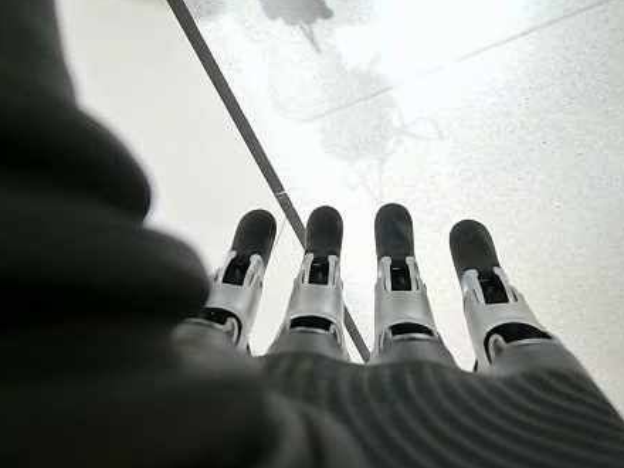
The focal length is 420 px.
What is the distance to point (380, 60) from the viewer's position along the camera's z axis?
57.2cm

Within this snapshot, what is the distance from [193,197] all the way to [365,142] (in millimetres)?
279

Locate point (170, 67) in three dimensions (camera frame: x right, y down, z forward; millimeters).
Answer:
(-164, -194, 490)

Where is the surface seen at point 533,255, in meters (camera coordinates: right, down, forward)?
(0.374, 0.037, 0.701)

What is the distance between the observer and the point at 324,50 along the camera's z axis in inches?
22.54

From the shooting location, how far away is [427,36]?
21.70 inches

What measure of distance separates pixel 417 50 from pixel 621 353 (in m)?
0.68

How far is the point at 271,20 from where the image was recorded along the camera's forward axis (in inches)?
22.11

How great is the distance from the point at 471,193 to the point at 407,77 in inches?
8.26

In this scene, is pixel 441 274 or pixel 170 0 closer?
pixel 170 0

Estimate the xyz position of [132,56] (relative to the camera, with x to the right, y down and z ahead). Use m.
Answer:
(-0.184, -0.183, 0.434)

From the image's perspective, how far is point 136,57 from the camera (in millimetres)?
438

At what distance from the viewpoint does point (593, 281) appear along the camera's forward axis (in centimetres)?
71.3

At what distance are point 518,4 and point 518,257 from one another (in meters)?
0.39

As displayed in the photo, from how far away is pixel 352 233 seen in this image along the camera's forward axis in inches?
28.06

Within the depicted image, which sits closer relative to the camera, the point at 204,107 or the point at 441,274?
the point at 204,107

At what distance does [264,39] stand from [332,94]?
0.389 feet

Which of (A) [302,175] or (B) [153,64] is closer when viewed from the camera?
(B) [153,64]

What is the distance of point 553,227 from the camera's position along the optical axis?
672 mm

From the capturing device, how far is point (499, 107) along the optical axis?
1.921 ft
